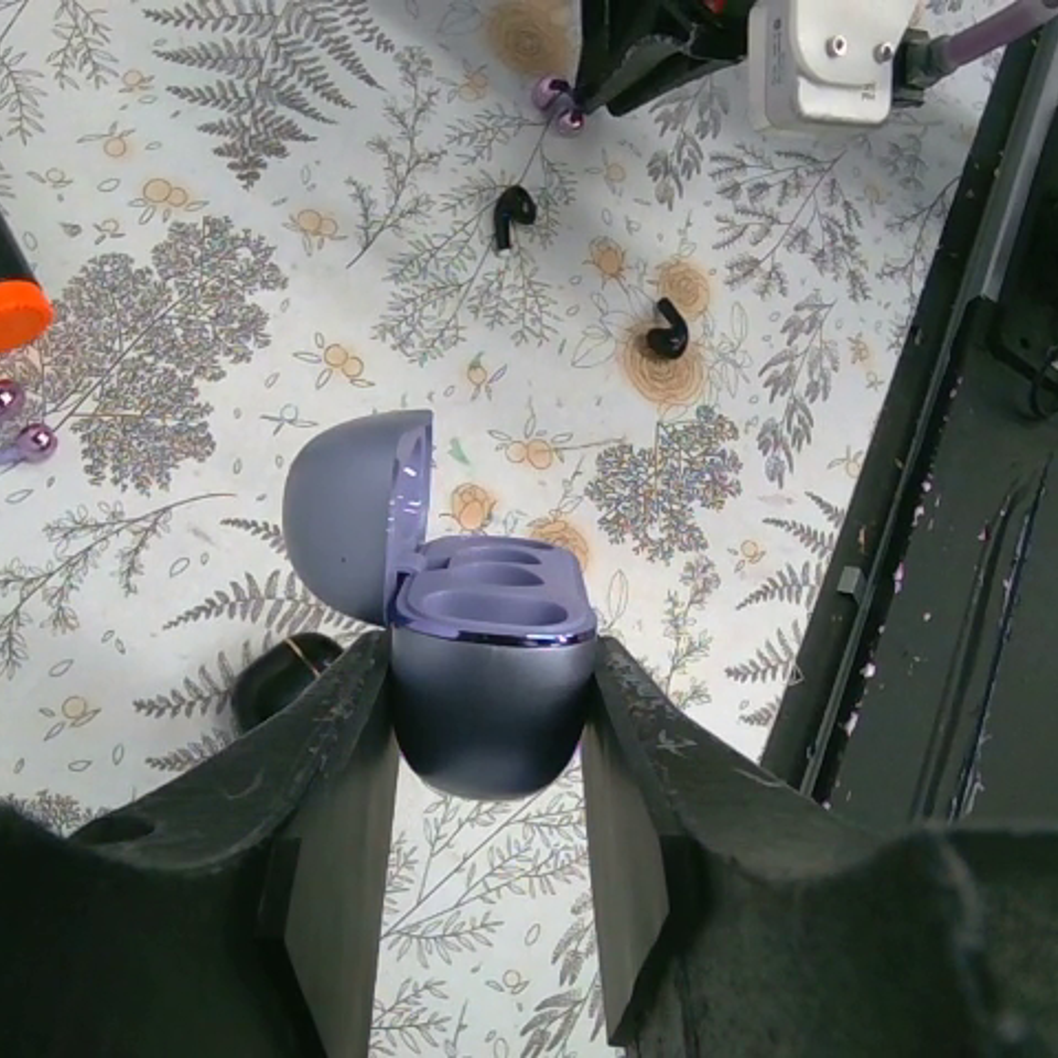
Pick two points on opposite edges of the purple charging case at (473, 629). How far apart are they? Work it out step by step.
Real size ≈ 5.3 cm
Endpoints: (352, 422), (557, 772)
Size in the image = √((557 - 352)² + (772 - 422)²) = 406 px
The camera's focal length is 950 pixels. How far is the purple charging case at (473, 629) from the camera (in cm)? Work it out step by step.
Distance = focal length · real size / size in the image = 950 · 5.3 / 406 = 12.4 cm
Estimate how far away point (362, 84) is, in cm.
41.7
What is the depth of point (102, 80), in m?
0.379
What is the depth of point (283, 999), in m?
0.075
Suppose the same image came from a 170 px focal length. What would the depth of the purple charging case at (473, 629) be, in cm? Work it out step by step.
Distance = focal length · real size / size in the image = 170 · 5.3 / 406 = 2.2 cm
